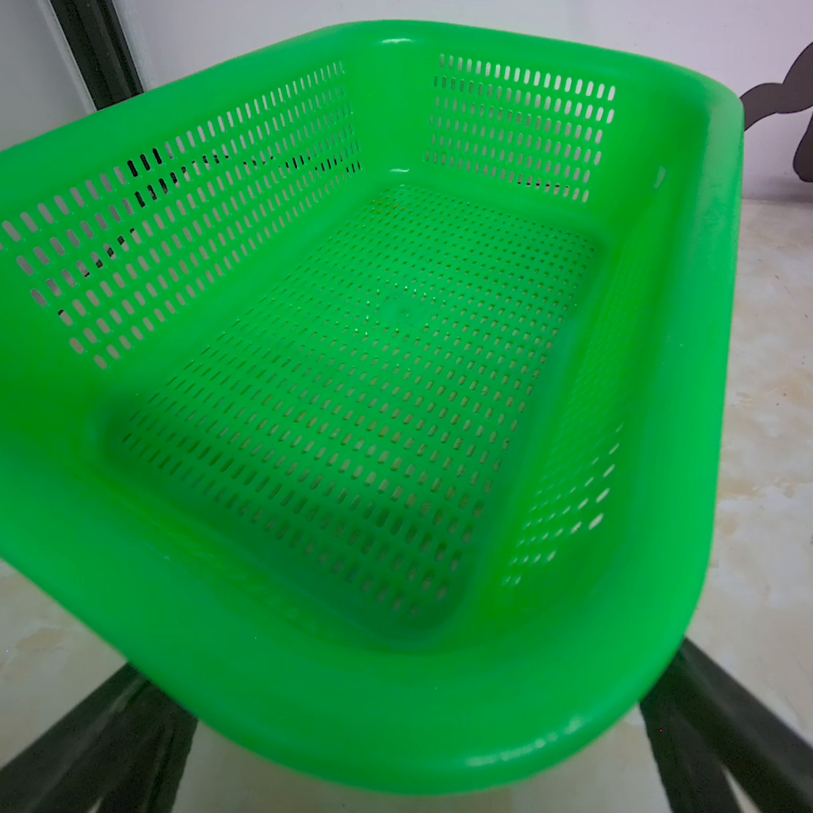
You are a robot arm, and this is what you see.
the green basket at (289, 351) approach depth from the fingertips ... 0.159 m
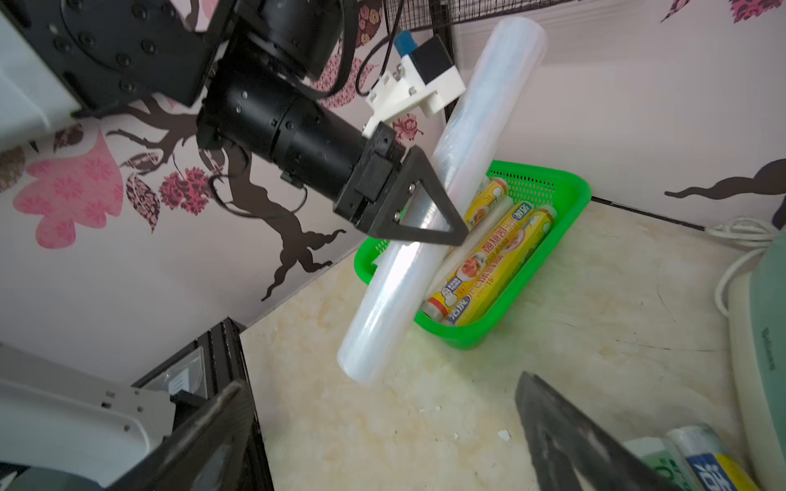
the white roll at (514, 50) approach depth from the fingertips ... 0.192 m
